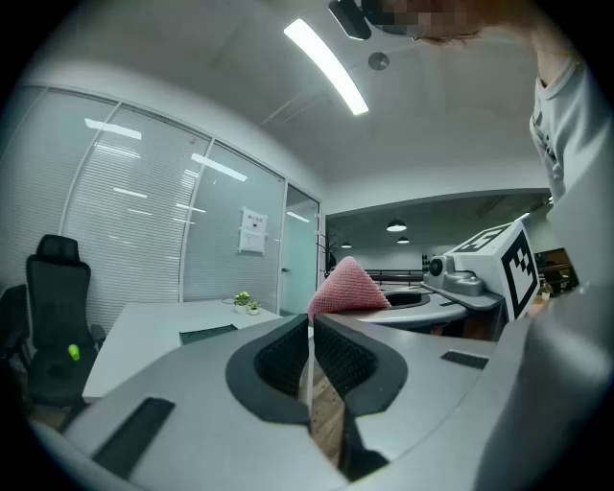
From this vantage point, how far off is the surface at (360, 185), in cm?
230.1 centimetres
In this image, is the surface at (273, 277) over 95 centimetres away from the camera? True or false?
True
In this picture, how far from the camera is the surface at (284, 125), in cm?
186.6 centimetres
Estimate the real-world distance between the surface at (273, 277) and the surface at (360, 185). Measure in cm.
201.8 centimetres
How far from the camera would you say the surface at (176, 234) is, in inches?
35.3 inches
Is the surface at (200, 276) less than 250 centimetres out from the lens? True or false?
True
